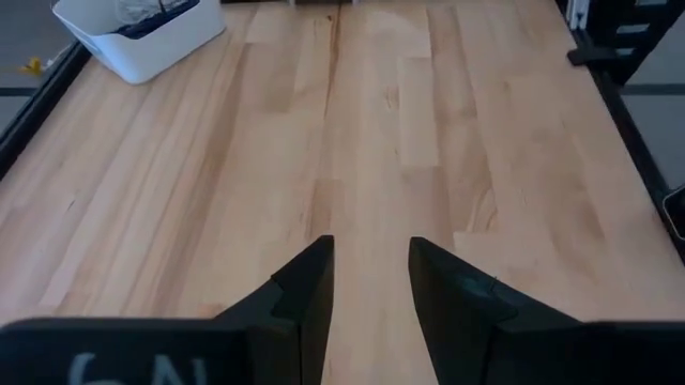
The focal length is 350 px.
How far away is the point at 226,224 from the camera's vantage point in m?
0.363

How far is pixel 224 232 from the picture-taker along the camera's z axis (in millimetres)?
358

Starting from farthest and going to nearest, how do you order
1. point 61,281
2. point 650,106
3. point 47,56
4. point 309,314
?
1. point 47,56
2. point 650,106
3. point 61,281
4. point 309,314

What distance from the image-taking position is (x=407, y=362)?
0.285 meters

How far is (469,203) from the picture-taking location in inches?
14.08

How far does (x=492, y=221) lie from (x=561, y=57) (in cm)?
29.2

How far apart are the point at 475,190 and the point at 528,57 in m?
0.246

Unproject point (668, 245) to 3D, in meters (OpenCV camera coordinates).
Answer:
(0.302, 0.046, 0.320)

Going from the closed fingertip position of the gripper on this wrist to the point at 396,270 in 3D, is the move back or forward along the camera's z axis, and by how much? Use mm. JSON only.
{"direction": "forward", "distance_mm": 217}

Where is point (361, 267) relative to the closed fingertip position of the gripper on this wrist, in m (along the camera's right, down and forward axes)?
(0.006, 0.049, 0.220)

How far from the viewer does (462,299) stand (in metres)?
0.069

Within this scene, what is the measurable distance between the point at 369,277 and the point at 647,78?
1973mm

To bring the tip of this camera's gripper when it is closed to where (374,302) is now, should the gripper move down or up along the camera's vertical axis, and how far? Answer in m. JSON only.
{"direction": "down", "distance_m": 0.077}

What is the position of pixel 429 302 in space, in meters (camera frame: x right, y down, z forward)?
(0.021, 0.027, 0.087)

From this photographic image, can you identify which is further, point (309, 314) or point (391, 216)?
point (391, 216)

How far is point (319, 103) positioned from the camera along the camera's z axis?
453 mm

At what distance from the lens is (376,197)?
36.9 centimetres

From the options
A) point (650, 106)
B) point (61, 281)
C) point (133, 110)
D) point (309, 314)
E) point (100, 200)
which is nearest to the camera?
point (309, 314)

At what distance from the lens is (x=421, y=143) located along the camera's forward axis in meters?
0.404

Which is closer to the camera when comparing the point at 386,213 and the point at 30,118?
the point at 386,213

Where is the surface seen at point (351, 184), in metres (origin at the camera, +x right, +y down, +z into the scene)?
(0.007, -0.012, 0.380)

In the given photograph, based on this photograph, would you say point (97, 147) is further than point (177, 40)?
No

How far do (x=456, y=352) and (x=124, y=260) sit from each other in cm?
37.0

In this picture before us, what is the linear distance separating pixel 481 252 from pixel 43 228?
1.520ft

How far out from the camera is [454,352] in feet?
0.243

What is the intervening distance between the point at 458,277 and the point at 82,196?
0.459 meters

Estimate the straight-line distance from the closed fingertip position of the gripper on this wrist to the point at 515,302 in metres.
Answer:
0.050
